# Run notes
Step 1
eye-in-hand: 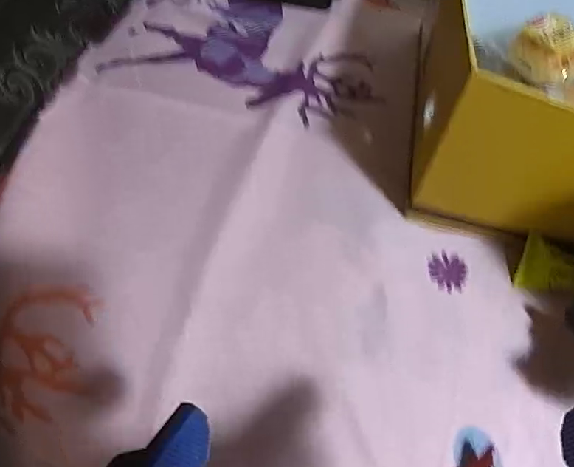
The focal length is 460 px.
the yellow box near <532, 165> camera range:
20 cm.
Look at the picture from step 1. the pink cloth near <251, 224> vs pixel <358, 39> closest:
The pink cloth near <251, 224>.
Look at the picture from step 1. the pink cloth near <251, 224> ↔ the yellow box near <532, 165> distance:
16 cm.
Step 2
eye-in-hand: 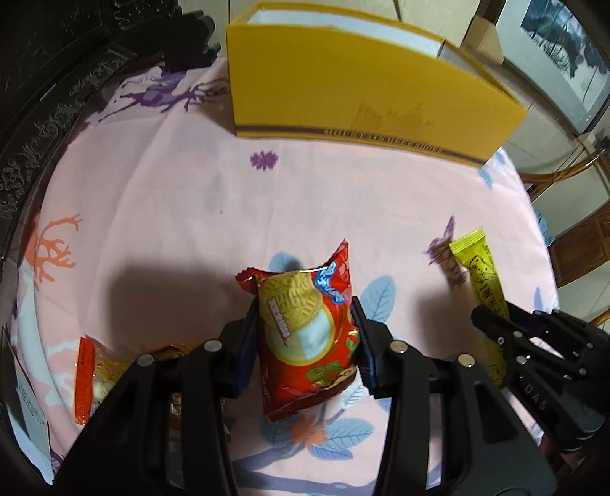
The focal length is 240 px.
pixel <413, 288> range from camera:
17 cm.
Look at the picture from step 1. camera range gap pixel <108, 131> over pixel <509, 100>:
13 cm.
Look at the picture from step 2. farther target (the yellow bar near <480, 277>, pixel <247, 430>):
The yellow bar near <480, 277>.
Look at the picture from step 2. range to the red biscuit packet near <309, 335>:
9 cm.
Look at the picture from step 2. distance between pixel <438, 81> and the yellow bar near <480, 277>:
17 cm.
